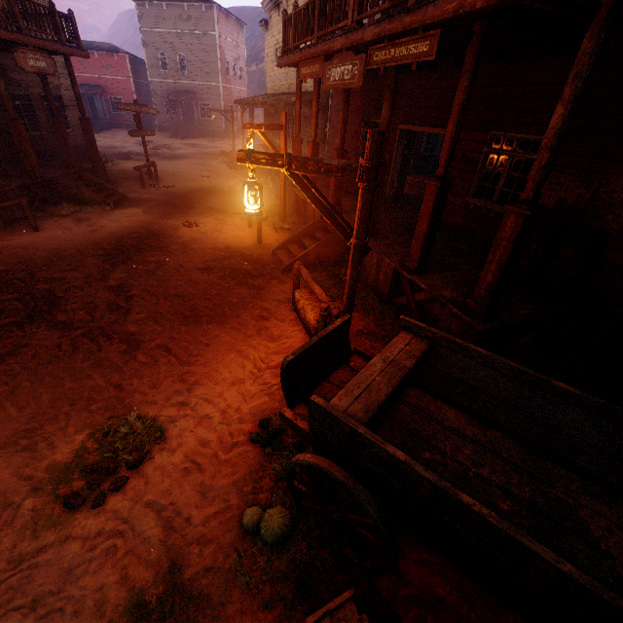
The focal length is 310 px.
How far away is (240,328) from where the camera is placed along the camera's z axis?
19.2ft

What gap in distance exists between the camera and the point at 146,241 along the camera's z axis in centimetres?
905

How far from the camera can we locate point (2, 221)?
948 cm

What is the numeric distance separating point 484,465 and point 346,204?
8777 mm

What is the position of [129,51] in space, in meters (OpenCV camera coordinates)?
(-43.86, -62.90, 75.25)

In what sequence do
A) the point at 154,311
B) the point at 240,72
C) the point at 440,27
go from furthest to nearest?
the point at 240,72 > the point at 154,311 > the point at 440,27

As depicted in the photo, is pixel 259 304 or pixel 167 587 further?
pixel 259 304

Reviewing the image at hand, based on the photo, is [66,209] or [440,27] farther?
[66,209]

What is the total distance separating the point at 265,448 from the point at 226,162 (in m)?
22.9

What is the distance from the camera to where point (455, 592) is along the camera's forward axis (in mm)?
2773

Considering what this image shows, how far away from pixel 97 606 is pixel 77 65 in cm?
4569

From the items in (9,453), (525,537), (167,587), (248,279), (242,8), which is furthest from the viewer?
(242,8)

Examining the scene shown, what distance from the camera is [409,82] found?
30.5ft

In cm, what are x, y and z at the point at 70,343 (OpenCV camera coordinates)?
(-402, 53, 520)

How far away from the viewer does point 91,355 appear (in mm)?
4992

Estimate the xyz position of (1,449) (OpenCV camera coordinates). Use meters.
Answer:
(-3.60, 1.60, 3.62)

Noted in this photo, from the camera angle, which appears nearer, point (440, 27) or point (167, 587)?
point (167, 587)

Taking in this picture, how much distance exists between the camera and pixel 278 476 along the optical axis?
355 cm

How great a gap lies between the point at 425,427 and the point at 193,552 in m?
2.48

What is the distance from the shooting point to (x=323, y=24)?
732 centimetres

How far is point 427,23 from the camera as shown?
4.30 m

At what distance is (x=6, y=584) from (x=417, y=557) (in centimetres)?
360

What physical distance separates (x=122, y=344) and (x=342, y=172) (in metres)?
4.52
